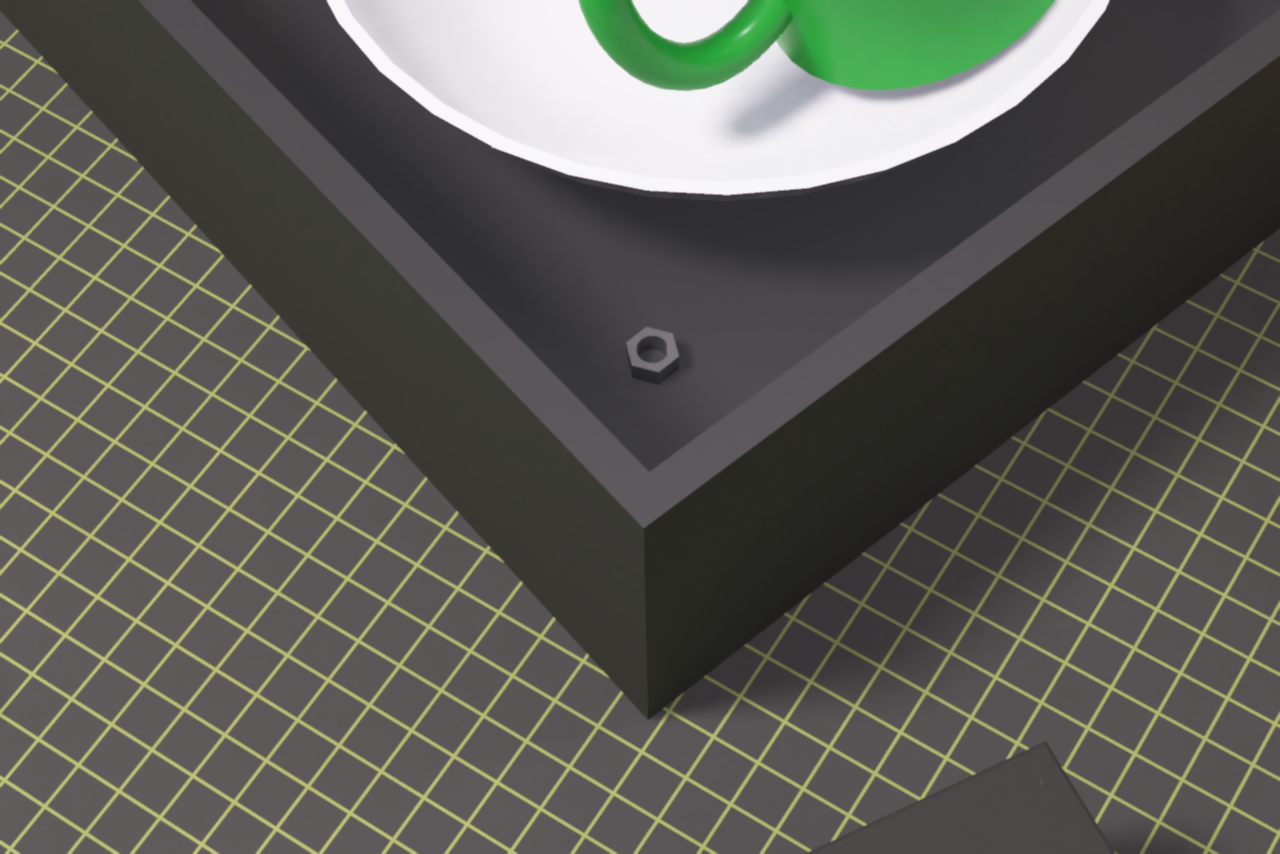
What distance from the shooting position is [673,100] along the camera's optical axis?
498 mm

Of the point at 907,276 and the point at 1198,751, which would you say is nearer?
the point at 1198,751

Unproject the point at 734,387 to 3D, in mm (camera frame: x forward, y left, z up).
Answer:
(465, -19, 8)

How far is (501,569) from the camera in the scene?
44.8 centimetres

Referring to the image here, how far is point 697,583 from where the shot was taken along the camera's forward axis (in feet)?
1.311

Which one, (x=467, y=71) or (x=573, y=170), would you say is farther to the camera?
(x=467, y=71)

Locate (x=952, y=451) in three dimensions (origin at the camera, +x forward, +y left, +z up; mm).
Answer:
(443, -60, -5)

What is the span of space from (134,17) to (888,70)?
0.153 meters

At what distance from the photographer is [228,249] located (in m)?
0.480

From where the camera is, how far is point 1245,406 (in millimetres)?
465

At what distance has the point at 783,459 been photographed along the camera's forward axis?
387mm

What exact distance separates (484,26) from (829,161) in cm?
8.5

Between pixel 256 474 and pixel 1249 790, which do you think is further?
pixel 256 474

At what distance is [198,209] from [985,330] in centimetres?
17.1

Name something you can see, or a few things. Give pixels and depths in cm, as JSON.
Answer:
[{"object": "nut", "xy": [652, 343], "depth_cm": 46.8}]

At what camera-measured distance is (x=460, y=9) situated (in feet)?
1.653

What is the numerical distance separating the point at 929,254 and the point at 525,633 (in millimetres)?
118

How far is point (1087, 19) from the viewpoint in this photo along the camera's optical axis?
0.460 metres
